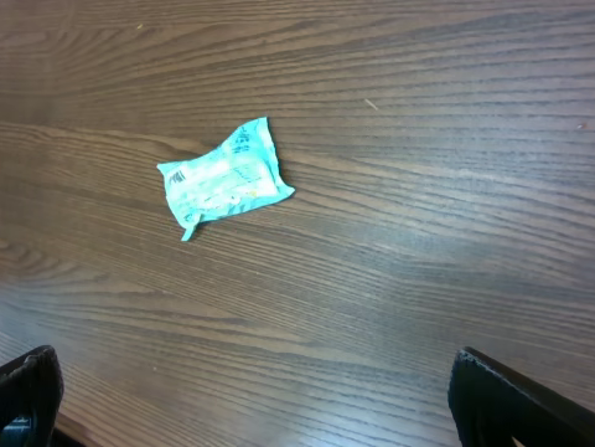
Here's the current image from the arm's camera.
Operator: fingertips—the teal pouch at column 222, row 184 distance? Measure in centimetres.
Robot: 27.6
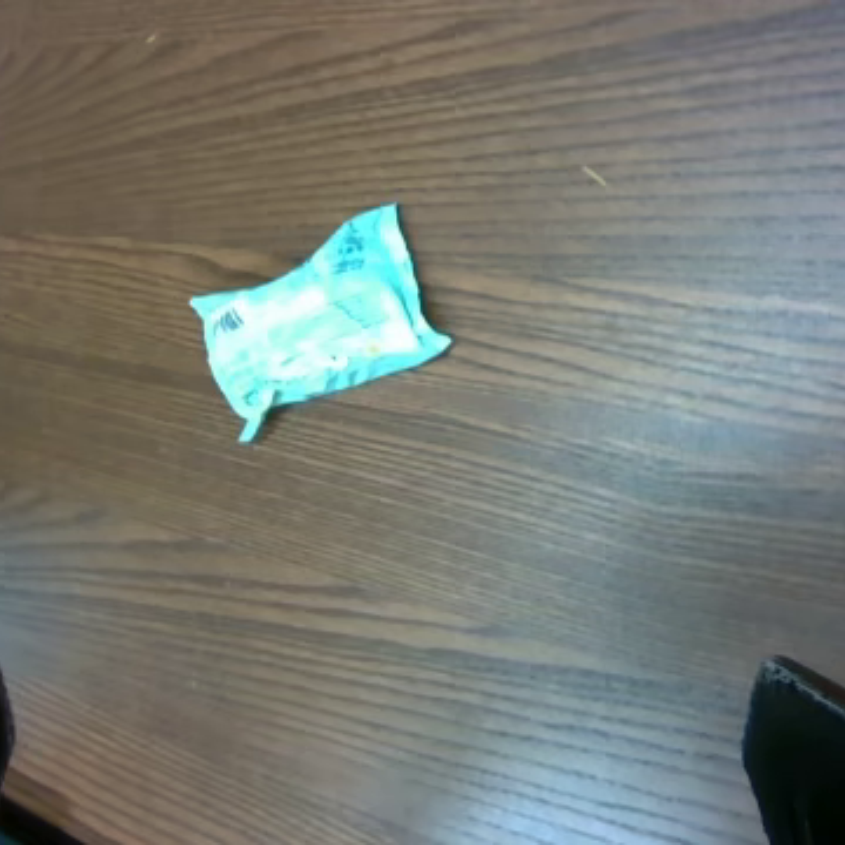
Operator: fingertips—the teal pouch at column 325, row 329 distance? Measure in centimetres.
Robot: 27.5
